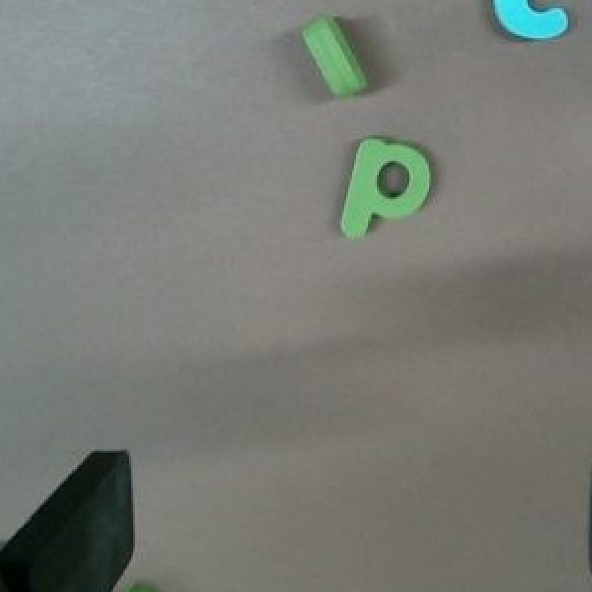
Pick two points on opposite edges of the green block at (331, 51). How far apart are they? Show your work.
True size ≈ 2.4 cm
Endpoints: (314, 20), (354, 93)
Size in pixels = √((354 - 314)² + (93 - 20)²) = 83 px
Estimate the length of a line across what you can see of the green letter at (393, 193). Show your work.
True size ≈ 2.5 cm
Endpoints: (351, 184), (426, 200)
Size in pixels = √((426 - 351)² + (200 - 184)²) = 77 px
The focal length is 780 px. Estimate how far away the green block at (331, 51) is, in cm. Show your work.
Distance from the camera = focal length · true size / size in pixels = 780 · 2.4 / 83 = 22.6 cm
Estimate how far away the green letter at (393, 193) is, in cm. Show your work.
Distance from the camera = focal length · true size / size in pixels = 780 · 2.5 / 77 = 25.3 cm
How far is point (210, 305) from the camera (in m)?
0.266
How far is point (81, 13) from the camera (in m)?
0.247
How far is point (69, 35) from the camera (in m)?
0.248
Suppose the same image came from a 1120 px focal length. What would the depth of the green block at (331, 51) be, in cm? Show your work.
Distance from the camera = focal length · true size / size in pixels = 1120 · 2.4 / 83 = 32.4 cm
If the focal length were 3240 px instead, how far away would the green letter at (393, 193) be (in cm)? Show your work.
Distance from the camera = focal length · true size / size in pixels = 3240 · 2.5 / 77 = 105.2 cm
